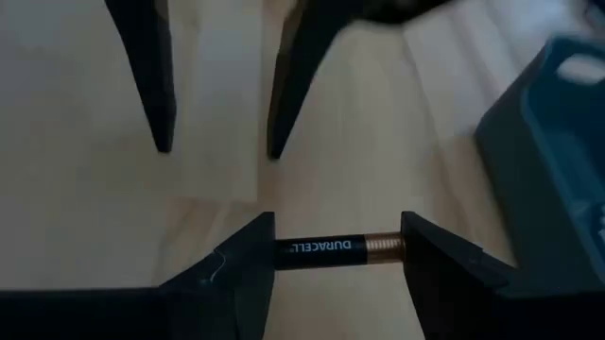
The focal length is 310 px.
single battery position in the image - 333,247
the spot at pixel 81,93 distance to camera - 172mm
